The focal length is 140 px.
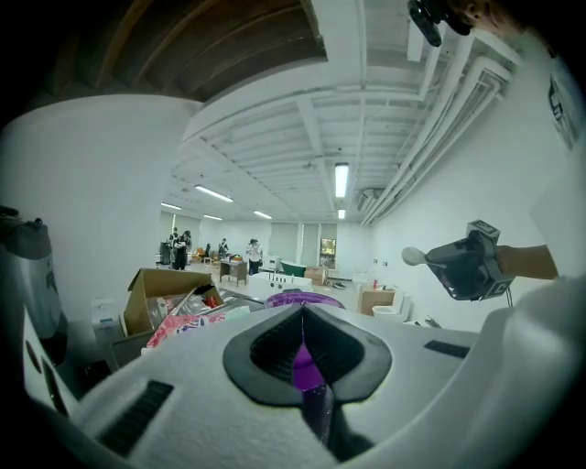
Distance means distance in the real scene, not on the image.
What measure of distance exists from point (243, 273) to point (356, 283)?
3.760 m

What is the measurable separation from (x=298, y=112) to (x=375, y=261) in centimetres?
467.0

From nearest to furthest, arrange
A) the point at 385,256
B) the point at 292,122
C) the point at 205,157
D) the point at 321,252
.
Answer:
the point at 292,122 → the point at 205,157 → the point at 385,256 → the point at 321,252

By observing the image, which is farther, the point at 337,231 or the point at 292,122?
the point at 337,231

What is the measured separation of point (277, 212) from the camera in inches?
202.11

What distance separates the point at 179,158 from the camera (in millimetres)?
1976

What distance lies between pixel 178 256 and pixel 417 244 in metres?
5.655

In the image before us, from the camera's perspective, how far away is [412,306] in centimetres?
177.2

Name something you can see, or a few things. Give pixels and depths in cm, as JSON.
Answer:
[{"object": "scoop", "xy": [415, 256], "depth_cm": 21.9}]

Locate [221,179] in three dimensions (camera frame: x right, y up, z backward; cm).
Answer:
(-185.6, 133.6, -298.8)

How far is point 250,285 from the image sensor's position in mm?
3253

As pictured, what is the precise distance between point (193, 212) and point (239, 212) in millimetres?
1693

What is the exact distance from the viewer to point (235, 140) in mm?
1744

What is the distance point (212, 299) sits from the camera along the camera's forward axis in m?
0.837

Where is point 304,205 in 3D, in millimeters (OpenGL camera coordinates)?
(240, 1021, -4753)

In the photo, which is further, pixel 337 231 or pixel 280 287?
pixel 337 231

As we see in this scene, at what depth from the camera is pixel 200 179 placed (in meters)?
2.948

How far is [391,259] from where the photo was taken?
3.074 metres
